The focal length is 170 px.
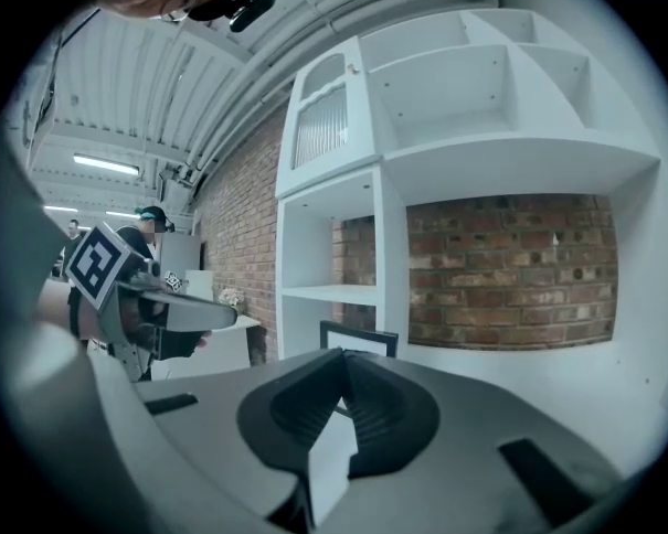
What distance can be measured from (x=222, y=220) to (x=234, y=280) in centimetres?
74.0

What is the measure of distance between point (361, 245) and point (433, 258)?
0.873ft

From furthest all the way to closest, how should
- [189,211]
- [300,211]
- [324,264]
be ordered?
[189,211], [324,264], [300,211]

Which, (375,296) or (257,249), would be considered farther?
(257,249)

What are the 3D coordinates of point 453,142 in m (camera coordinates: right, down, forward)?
(0.193, -0.204, 0.196)

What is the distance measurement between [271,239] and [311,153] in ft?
2.35

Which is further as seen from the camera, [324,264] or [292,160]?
[324,264]

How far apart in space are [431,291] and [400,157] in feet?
1.36

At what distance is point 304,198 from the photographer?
1.317 feet

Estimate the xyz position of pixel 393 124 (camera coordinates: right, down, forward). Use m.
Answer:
(0.199, -0.489, 0.443)

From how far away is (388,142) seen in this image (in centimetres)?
33.5

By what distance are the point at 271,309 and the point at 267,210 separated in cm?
64.4

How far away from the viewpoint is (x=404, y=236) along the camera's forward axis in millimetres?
415

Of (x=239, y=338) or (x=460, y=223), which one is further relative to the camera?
(x=239, y=338)

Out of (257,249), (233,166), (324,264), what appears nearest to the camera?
(324,264)

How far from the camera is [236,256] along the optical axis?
1.29 metres

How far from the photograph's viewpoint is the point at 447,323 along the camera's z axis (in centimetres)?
45.2

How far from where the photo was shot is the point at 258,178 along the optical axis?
3.770 feet

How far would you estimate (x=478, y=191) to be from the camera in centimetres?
32.3

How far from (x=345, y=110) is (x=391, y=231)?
0.32 metres

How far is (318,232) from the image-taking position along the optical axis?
0.54m

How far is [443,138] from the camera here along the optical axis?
395 mm

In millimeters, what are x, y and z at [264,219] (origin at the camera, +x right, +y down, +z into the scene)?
(-469, -322, 1057)
